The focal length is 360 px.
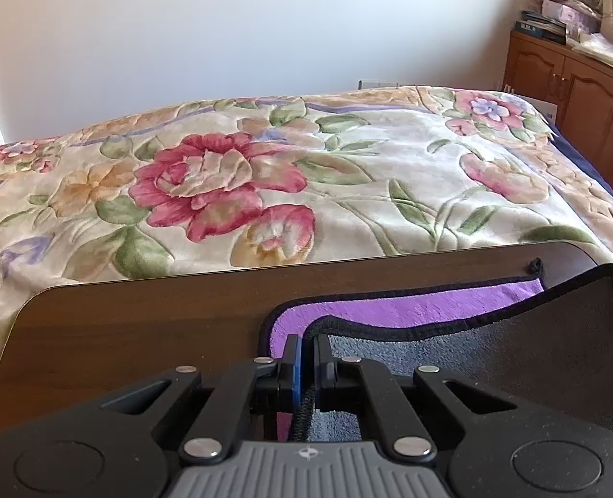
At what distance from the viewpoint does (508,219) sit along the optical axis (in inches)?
15.95

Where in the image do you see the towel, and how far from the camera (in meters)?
[545,350], 0.179 meters

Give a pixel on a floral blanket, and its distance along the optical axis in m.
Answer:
(258,179), 0.481 m

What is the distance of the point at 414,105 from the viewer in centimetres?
68.8

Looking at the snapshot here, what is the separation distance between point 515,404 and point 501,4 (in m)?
1.817

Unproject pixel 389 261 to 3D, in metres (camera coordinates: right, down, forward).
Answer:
(0.079, 0.012, 0.335)

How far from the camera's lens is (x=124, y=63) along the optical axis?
3.802 ft

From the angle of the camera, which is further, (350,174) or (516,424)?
(350,174)

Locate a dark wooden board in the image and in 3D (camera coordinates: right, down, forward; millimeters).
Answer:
(139, 312), at (-147, 55, 285)

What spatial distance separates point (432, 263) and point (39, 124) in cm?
170.6

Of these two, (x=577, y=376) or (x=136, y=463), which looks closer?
(x=136, y=463)

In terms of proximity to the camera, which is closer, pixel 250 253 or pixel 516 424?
pixel 516 424

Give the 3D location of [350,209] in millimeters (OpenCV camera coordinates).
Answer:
(53, -48, 430)

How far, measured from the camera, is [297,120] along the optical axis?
0.629 metres

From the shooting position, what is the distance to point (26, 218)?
0.418 metres

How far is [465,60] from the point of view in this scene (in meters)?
1.353

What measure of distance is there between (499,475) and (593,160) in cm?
145.5

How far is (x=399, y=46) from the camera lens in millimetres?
1299

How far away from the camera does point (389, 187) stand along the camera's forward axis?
472 millimetres

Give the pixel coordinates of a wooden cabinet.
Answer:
[601, 112]

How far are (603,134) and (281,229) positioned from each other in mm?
1285
